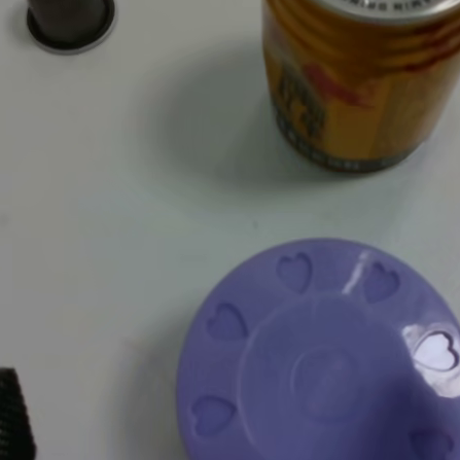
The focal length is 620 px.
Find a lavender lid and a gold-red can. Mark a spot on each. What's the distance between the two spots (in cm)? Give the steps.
Lavender lid: at (327, 359), depth ≈ 15.7 cm
Gold-red can: at (368, 50), depth ≈ 16.0 cm
Offset across the image ≈ 7.9 cm
Depth offset = 16.0 - 15.7 = 0.3 cm
Total distance = √(offset across the image² + depth offset²) = √(7.9² + 0.3²) = 7.9 cm
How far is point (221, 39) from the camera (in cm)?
25.1
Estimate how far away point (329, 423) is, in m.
0.152
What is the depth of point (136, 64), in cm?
24.8
